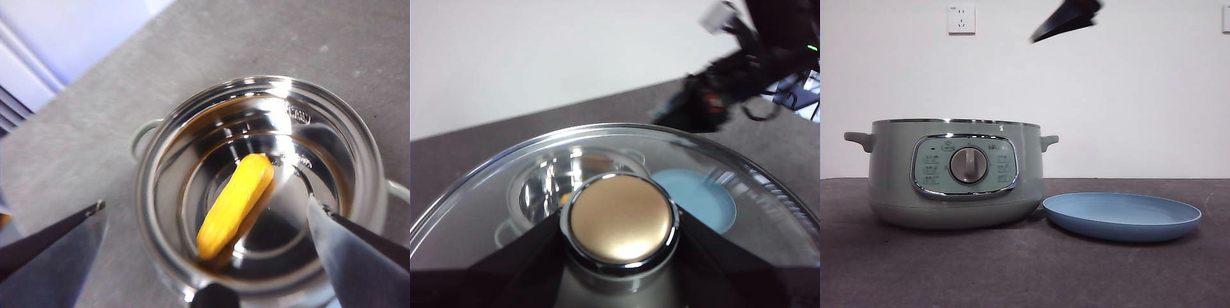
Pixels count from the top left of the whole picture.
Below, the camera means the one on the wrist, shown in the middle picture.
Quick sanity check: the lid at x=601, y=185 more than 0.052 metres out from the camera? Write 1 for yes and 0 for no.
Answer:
1
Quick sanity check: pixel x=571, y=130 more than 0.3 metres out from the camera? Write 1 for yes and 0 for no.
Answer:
0
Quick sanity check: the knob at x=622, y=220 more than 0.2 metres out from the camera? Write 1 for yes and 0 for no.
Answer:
0
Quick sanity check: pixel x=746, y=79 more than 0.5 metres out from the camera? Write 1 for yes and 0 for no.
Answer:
0
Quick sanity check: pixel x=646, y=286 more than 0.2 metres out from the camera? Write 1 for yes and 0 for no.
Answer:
0
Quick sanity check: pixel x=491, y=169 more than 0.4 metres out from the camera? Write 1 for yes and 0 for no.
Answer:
0
